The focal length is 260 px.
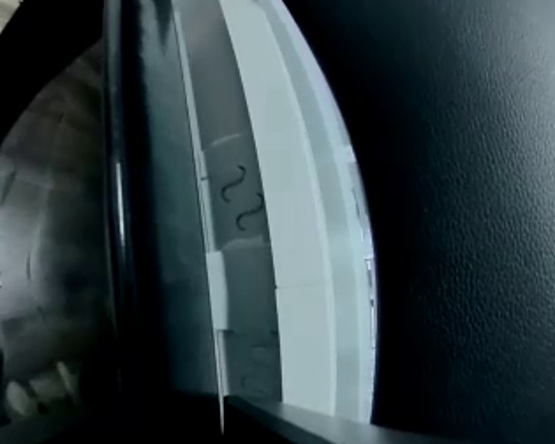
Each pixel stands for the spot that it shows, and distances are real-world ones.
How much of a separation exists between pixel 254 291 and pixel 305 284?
0.105ft

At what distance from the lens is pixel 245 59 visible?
14.4 centimetres

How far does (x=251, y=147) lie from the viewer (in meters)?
0.146

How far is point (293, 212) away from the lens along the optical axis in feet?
0.426

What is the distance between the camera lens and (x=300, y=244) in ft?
0.418

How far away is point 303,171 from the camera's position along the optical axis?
0.134 metres

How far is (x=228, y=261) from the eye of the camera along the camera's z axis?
0.154m

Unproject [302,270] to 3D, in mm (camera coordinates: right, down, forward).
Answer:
(12, 22, 125)

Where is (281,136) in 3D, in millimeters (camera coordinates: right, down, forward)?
(3, -42, 136)

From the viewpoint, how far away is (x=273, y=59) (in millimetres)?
151

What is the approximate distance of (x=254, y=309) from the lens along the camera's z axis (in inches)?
5.56

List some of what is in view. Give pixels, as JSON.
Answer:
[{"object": "thin black frame tube", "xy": [125, 265]}]
